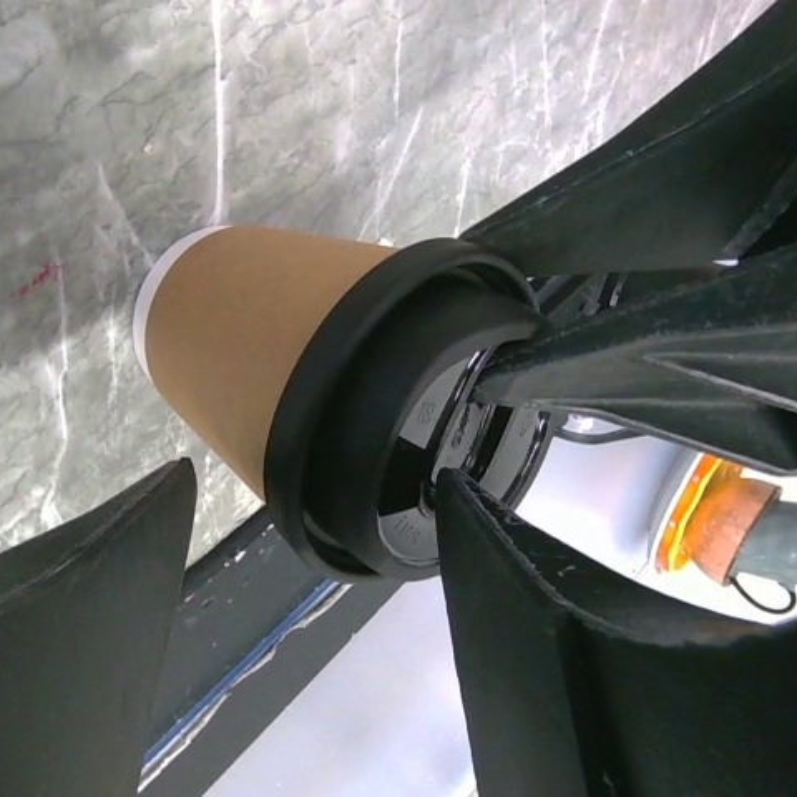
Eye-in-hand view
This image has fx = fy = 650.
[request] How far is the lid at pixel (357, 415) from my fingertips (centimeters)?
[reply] 2.8
